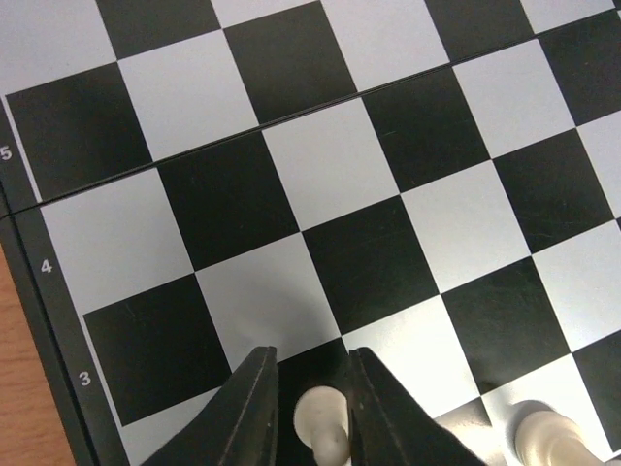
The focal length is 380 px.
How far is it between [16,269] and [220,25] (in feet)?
0.293

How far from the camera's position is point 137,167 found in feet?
0.346

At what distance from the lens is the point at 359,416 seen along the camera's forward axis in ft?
0.257

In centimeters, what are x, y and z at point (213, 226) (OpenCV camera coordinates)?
(-2.6, -0.2, 10.6)

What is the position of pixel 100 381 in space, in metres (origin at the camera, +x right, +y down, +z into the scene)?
(-0.055, 0.039, 0.100)

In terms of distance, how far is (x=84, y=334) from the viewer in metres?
0.100

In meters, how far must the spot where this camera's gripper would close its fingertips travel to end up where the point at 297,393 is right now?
0.013

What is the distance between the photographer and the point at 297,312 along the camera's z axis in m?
0.106

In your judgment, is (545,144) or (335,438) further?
(545,144)

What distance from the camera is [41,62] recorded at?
4.16 inches

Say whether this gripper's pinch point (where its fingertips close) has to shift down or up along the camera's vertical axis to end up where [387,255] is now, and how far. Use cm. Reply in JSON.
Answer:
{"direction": "up", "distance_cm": 2.9}

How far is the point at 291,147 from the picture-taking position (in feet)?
0.362

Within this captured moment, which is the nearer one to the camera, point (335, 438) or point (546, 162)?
point (335, 438)

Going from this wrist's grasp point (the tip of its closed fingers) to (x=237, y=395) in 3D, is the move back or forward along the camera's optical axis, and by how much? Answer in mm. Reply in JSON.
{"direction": "back", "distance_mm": 28}

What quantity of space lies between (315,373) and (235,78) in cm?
8.7

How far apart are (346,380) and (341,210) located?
4.8 cm

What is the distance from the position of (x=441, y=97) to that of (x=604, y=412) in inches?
4.19

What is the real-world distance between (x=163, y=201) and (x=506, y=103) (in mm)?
109

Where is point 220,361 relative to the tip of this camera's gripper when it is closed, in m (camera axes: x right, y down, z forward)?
(-0.025, 0.000, 0.008)

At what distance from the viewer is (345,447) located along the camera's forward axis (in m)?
0.083

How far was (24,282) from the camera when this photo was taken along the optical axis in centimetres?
10.0

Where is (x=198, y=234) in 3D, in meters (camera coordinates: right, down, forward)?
(-0.030, 0.000, 0.105)

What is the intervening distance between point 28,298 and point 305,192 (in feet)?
0.262

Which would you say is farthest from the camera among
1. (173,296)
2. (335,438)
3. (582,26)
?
(582,26)

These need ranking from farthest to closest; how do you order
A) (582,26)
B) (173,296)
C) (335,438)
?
(582,26)
(173,296)
(335,438)

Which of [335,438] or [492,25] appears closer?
[335,438]

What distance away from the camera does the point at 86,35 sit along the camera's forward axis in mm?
108
